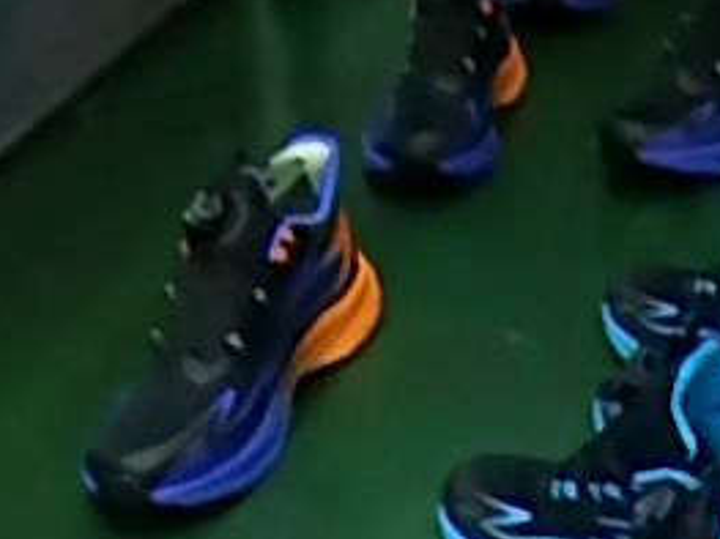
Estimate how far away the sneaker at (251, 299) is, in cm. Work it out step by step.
Edge pixels: (332, 133), (179, 515)
Actual size across the view ≈ 24.0 cm
Size in the image = √((332 − 179)² + (515 − 133)²) = 412 px
Focal length ≈ 1650 px
Distance = focal length × actual size / size in the image = 1650 × 24.0 / 412 = 96.1 cm
